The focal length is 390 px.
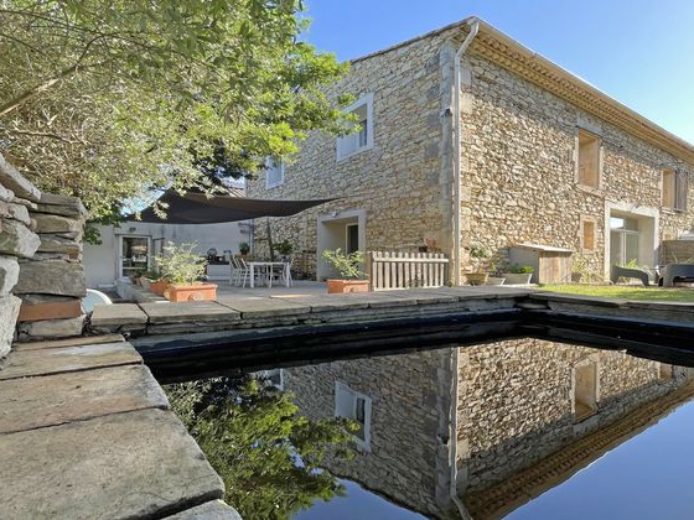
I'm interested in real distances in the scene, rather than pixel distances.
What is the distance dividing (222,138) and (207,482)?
3.75 meters

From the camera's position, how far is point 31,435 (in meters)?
1.18

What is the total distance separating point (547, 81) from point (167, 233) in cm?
1071

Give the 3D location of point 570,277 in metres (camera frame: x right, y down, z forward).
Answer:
(4.82, 0.39, 8.36)

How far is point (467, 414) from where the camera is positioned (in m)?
2.28

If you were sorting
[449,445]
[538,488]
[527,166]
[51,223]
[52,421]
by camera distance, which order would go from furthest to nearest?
[527,166], [51,223], [449,445], [538,488], [52,421]

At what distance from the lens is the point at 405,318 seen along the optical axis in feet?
14.4

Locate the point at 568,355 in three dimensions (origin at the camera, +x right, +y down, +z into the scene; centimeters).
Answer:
(195, 84, 341)

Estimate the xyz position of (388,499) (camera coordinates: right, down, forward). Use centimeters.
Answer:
(17, 97, 157)

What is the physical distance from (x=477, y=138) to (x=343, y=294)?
4.23 metres

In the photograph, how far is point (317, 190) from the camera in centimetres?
995

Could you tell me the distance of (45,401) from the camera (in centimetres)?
146

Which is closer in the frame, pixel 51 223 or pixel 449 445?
pixel 449 445

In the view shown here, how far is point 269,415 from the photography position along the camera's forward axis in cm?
224

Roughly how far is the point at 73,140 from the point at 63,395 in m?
2.44

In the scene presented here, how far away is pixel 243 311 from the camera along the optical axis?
11.3 feet

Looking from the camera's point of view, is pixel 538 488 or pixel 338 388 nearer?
pixel 538 488

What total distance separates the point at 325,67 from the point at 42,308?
6.33 m

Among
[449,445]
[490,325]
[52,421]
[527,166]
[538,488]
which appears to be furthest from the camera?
[527,166]

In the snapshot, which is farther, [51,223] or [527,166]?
[527,166]

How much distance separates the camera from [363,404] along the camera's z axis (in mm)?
2443

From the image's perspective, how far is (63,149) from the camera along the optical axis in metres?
3.37

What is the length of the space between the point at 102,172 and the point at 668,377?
4903 millimetres
